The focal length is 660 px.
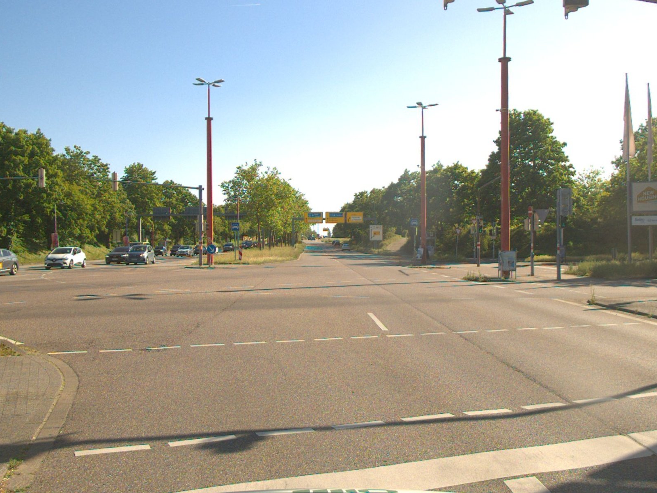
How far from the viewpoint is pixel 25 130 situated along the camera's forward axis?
214ft

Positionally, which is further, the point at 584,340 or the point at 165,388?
the point at 584,340

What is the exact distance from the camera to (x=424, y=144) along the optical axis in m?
55.3

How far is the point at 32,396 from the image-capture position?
6.82m

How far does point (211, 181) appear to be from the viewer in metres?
47.7

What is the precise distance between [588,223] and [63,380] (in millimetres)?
68273

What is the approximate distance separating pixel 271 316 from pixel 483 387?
24.2ft

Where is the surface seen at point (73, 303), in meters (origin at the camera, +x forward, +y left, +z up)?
(17.13, 6.66, -1.42)

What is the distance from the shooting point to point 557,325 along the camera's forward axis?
43.8 ft

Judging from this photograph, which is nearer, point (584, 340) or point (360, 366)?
point (360, 366)

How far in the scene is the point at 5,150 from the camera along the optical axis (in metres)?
62.8

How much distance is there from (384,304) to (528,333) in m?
5.73

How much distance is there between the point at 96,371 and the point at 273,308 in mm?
7943

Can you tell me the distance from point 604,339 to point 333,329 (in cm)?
472

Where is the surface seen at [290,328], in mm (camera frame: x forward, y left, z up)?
(12434, 721, -1468)

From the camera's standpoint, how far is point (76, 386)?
290 inches

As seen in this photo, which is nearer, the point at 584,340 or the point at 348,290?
the point at 584,340

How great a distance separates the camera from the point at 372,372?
831cm

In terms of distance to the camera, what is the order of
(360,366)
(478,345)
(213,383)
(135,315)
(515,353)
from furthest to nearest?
(135,315) → (478,345) → (515,353) → (360,366) → (213,383)

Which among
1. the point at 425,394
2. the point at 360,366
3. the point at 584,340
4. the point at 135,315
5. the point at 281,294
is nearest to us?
the point at 425,394

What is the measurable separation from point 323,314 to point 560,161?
5794cm

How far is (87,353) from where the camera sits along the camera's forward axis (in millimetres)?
9609

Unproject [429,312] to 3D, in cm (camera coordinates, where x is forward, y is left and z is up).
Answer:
(1574, -238, -147)
